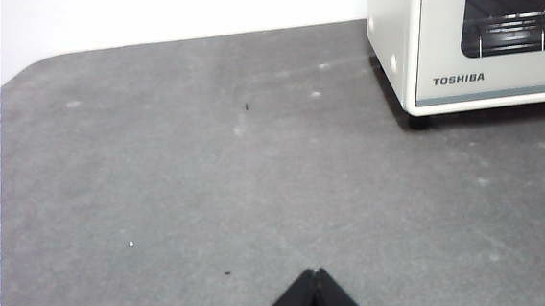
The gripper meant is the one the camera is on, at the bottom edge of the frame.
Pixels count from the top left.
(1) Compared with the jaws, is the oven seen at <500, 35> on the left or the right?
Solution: right
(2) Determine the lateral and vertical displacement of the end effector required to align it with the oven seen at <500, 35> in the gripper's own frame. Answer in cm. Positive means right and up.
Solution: (14.0, 6.8)
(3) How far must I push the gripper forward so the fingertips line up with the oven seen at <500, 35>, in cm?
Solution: 24.9
